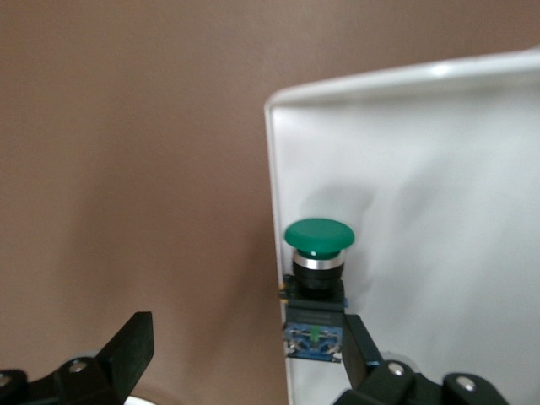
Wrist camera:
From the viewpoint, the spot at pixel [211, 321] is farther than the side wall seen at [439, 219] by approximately 11.8 centimetres.
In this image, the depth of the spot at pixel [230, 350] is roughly 32.5 centimetres.
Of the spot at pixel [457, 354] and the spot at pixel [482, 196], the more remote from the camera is the spot at pixel [457, 354].
